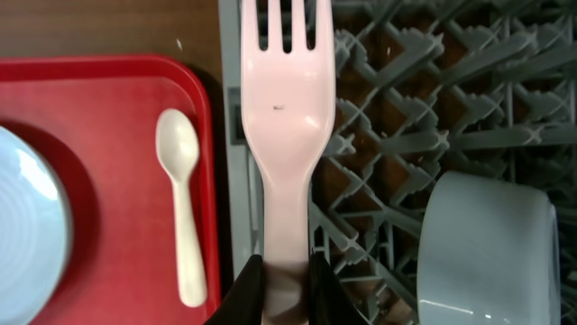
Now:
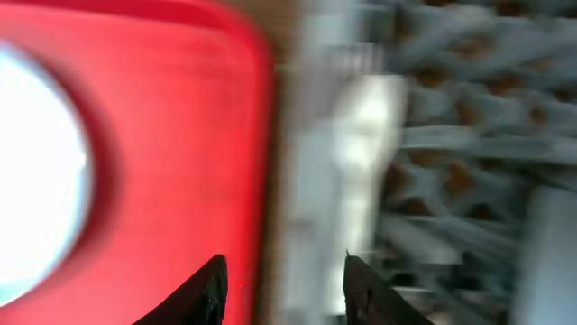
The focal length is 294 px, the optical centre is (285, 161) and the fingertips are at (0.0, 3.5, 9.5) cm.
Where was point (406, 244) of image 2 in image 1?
[332, 238]
